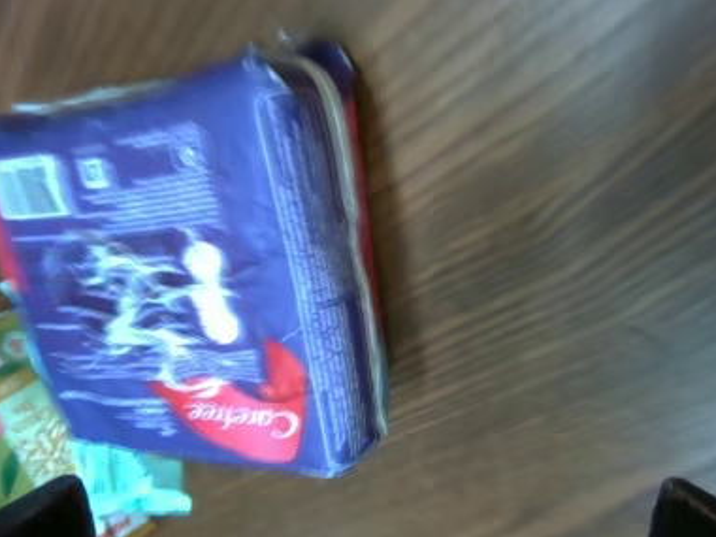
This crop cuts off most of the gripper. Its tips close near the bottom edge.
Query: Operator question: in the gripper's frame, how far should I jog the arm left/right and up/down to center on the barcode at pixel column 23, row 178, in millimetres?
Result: 107 millimetres to the left / 24 millimetres up.
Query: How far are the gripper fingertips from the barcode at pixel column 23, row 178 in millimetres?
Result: 157 millimetres.
